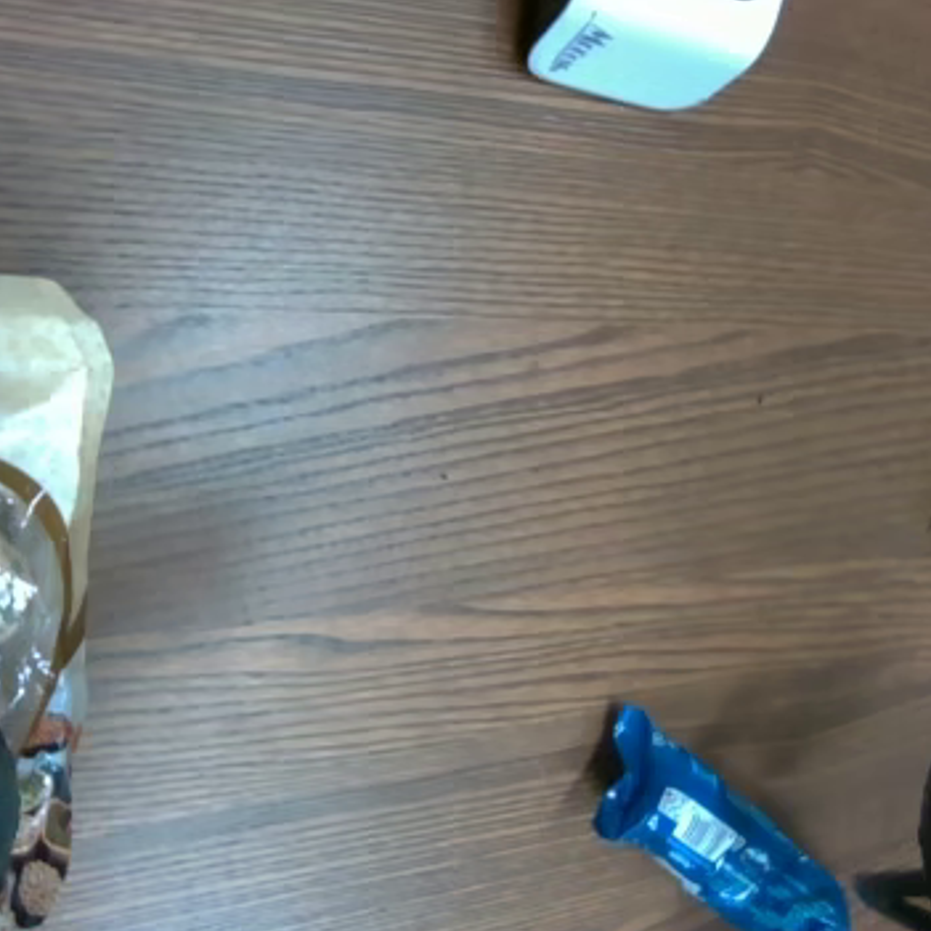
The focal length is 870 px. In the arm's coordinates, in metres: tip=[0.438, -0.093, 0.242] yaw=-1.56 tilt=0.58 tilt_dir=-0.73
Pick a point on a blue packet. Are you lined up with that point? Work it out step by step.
Blue packet: at (669, 812)
Going straight down, the gripper lands at: (185, 532)
Offset right in the picture ≈ 0.198 m
Offset up in the picture ≈ -0.126 m
Picture right, in the arm's axes = (cos(yaw), sin(yaw)) = (cos(-1.56), sin(-1.56)) = (0.011, -1.000)
Picture up, in the arm's axes = (-sin(yaw), cos(yaw)) = (1.000, 0.011)
Move = offset right * picture right + offset up * picture up = 0.198 * (0.011, -1.000) + (-0.126) * (1.000, 0.011) = (-0.124, -0.199) m
Target = tip + move = (0.438, -0.093) + (-0.124, -0.199) = (0.314, -0.292) m
Length of the move = sqrt((-0.124)^2 + (-0.199)^2) = 0.234 m
Lined up (within 0.02 m)? 0.234 >= 0.02, so no
